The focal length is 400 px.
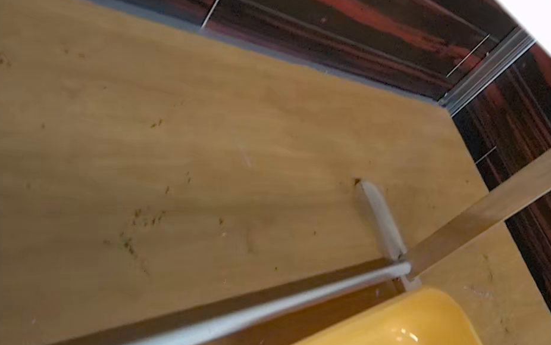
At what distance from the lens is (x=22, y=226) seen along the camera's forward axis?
0.312 metres

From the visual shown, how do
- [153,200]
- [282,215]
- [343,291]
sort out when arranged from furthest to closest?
1. [282,215]
2. [343,291]
3. [153,200]

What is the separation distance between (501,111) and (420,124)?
18.6 cm

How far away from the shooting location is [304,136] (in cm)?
48.8

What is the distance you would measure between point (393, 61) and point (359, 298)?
400 millimetres

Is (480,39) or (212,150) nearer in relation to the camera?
(212,150)

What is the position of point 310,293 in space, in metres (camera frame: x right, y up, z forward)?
(0.034, -0.100, 0.365)

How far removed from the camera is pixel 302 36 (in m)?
0.567

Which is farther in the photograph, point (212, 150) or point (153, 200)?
point (212, 150)

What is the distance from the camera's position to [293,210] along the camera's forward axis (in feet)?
1.376

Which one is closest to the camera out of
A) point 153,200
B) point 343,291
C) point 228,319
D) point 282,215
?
point 228,319

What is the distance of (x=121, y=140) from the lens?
37.6 cm

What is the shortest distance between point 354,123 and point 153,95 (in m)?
0.254

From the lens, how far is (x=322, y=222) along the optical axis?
430mm

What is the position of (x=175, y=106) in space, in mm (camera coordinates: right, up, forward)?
(-87, 59, 421)

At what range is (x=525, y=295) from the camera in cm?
53.9

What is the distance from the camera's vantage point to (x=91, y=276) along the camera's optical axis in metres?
0.312

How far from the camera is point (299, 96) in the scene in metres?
0.524

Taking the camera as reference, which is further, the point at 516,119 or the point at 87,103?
the point at 516,119

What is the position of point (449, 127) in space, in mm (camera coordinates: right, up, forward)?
(325, 80, 699)

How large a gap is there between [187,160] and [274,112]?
0.129m

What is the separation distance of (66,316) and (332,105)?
365 millimetres

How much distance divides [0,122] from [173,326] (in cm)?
17.7
